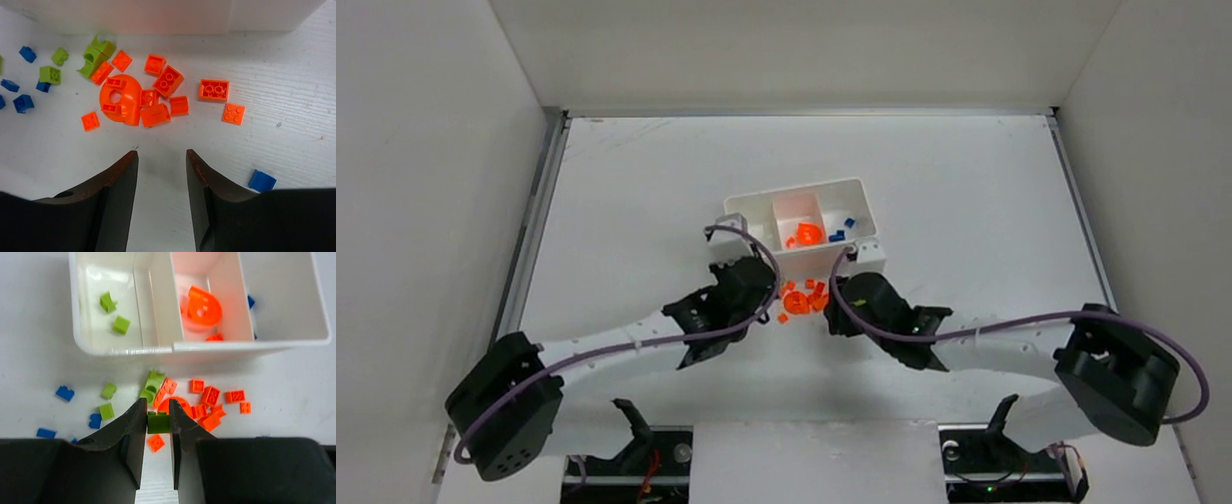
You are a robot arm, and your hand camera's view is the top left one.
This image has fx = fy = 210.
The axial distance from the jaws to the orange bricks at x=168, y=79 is 6.6cm.
